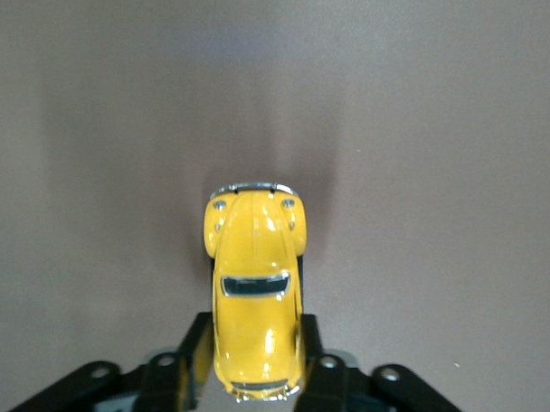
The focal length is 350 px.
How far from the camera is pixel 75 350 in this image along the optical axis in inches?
7.01

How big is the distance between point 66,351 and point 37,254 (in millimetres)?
52

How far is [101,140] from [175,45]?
0.178 feet

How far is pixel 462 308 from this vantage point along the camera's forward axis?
18.0 centimetres

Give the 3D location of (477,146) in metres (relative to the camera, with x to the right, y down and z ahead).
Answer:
(0.097, -0.028, 0.165)

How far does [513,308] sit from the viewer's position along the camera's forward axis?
18.1cm

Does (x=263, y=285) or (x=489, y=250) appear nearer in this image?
(x=263, y=285)

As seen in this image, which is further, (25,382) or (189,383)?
(25,382)

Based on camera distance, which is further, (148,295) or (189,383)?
(148,295)

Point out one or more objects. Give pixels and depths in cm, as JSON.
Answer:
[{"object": "yellow beetle car", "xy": [257, 295], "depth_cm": 14.0}]

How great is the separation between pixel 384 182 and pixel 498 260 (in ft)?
0.243

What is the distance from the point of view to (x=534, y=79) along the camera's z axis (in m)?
0.160

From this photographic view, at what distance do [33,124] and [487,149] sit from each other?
21.1 cm

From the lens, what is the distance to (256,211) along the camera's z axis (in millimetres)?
141

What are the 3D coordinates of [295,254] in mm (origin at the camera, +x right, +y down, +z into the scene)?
(9, 20, 146)

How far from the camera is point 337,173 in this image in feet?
0.544

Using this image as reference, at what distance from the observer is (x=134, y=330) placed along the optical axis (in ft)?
0.580

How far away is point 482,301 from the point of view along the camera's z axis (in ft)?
0.589
